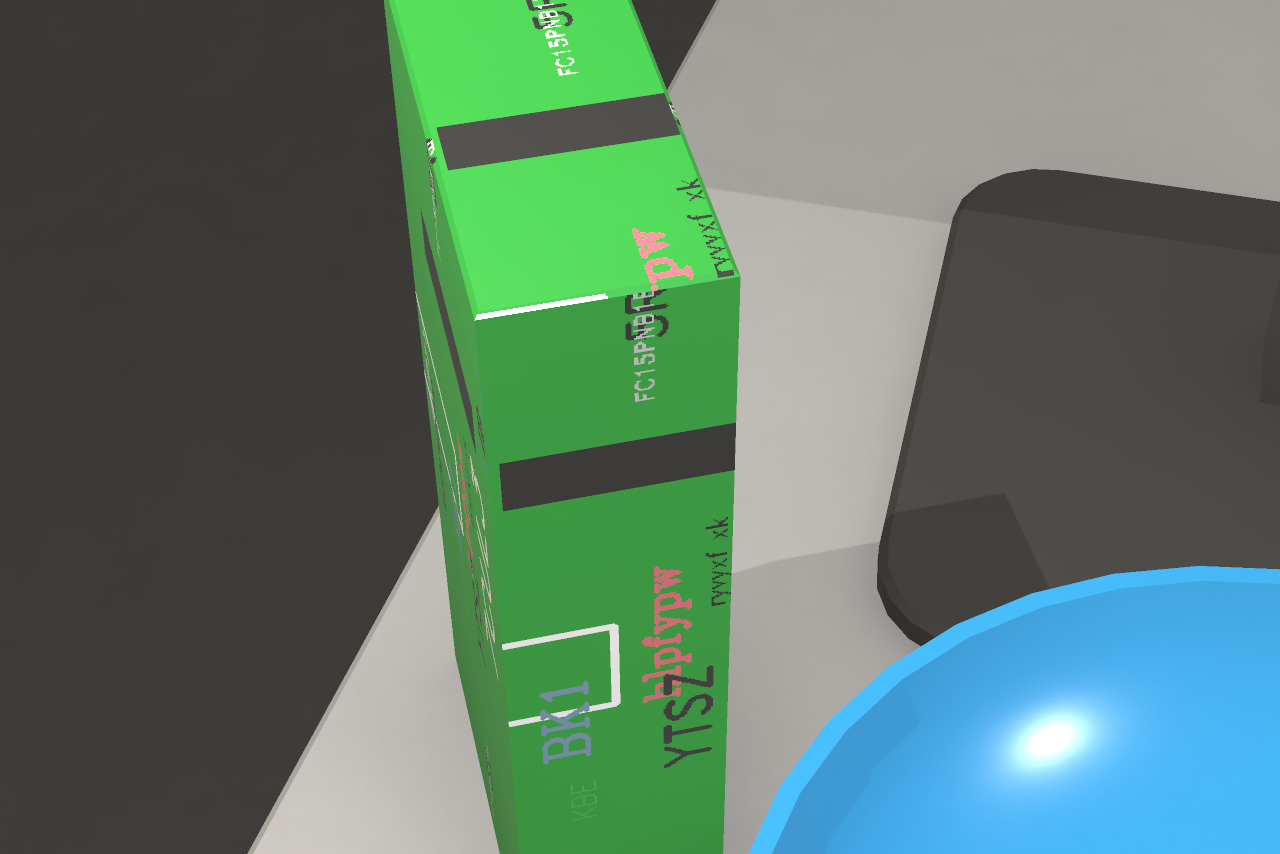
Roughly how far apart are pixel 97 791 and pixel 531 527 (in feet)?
3.694

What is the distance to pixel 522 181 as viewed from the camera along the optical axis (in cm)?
33.7

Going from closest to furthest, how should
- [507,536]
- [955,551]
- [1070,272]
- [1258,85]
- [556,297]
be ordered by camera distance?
[556,297] < [507,536] < [955,551] < [1070,272] < [1258,85]

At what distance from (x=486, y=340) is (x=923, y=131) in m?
0.342

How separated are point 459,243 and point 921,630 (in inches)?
8.29

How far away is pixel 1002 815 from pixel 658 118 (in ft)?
0.387

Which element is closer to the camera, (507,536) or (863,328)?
(507,536)

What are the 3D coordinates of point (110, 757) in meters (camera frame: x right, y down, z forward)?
(-0.334, 0.209, 1.427)

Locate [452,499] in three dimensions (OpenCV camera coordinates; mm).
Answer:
(-35, 14, 427)

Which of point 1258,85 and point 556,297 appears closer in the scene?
point 556,297

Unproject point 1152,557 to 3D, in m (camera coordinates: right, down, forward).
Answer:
(0.117, 0.030, 0.515)

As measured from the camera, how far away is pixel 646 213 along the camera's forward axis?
1.088 feet

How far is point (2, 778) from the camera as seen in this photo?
141.6 cm

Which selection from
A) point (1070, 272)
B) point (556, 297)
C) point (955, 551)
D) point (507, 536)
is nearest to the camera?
point (556, 297)

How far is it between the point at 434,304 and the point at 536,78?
0.051m

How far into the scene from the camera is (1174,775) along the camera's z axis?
0.348 meters

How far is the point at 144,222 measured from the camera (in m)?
1.787

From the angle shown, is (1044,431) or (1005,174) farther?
(1005,174)

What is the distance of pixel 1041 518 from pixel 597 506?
0.656 ft

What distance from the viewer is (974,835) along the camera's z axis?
0.339 metres

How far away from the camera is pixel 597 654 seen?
377 mm

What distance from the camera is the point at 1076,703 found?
0.347 meters

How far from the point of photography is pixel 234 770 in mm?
1419
